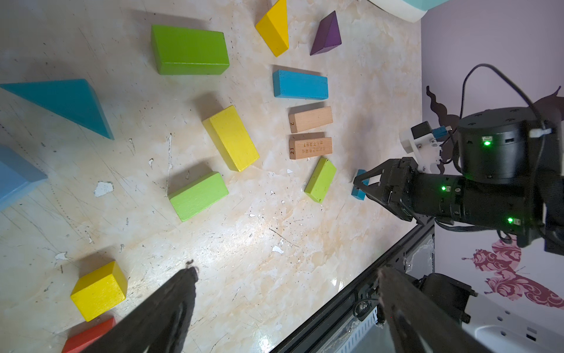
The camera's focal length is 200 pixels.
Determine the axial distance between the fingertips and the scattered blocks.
About 13 centimeters.
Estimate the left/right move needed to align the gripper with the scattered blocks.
5 centimeters to the left.
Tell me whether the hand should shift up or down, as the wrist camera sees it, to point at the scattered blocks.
Up.
